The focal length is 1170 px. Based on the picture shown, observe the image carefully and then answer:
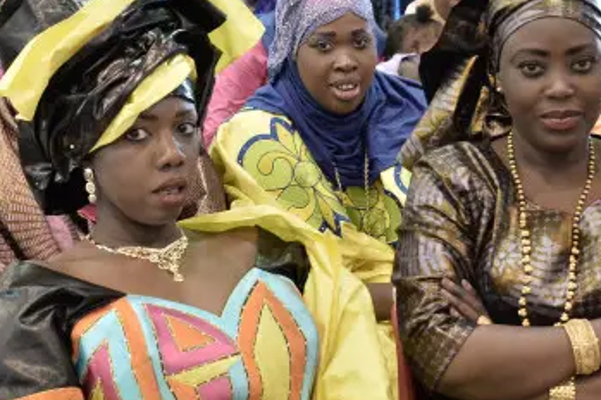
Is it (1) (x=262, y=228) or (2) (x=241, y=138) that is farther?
(2) (x=241, y=138)

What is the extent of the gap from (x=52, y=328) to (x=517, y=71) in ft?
2.91

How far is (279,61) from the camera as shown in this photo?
10.3 ft

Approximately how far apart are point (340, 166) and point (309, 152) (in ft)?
0.38

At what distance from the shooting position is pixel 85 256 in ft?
6.33

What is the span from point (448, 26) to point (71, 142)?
0.80 m

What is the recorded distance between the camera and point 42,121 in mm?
1916

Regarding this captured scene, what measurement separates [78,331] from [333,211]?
3.80 ft

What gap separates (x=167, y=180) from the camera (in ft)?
6.21

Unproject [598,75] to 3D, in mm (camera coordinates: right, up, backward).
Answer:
(527, 221, -2022)

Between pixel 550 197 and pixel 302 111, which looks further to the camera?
pixel 302 111

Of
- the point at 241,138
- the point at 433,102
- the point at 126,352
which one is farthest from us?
the point at 241,138

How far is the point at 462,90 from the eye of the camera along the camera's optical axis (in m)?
2.32

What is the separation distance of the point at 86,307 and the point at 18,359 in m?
0.13

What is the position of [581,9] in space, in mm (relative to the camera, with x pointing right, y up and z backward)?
(491, 334, -1999)

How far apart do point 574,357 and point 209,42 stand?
826mm

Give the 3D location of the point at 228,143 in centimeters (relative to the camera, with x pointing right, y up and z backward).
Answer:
(-17, 14, -289)

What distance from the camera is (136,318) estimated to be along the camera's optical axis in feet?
5.96

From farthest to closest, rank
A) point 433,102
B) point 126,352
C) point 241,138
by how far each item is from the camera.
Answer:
point 241,138
point 433,102
point 126,352

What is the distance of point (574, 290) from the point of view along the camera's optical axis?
79.0 inches

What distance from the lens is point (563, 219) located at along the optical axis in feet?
6.72

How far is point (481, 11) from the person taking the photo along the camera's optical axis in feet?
7.41
